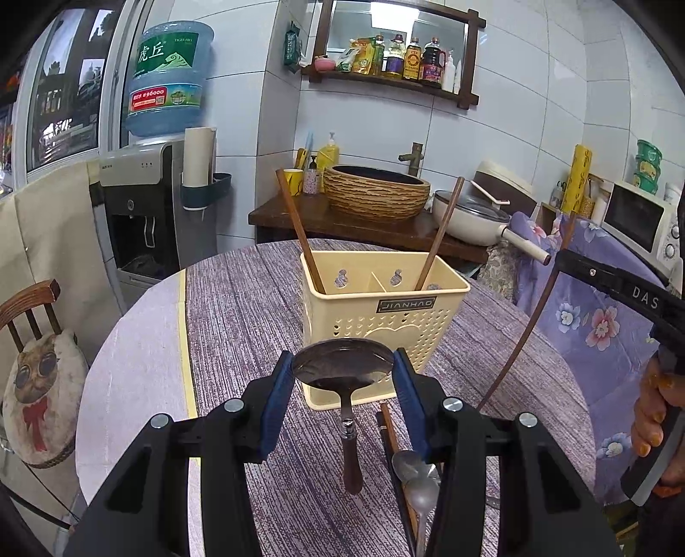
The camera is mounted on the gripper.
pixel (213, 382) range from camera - 10in
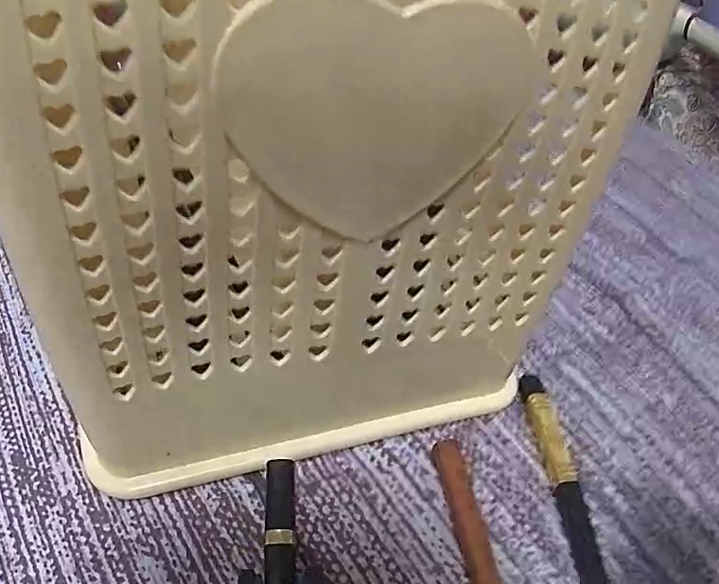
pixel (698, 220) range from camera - 13in
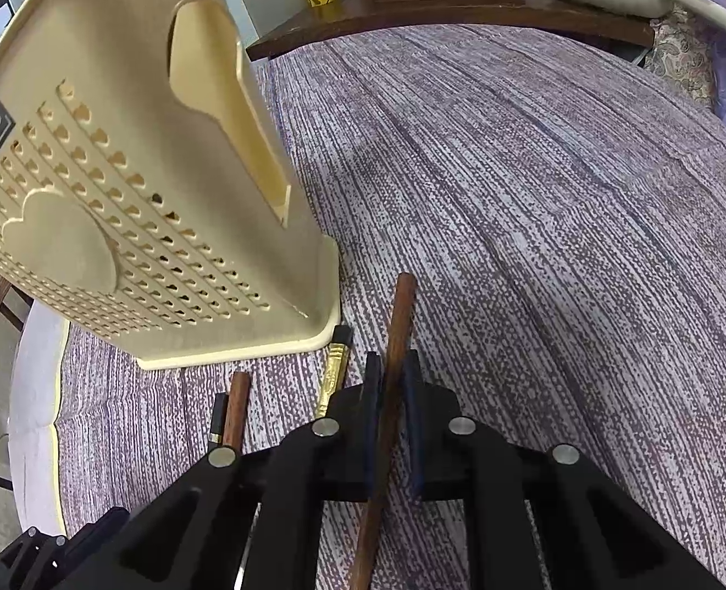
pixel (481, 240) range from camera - 6in
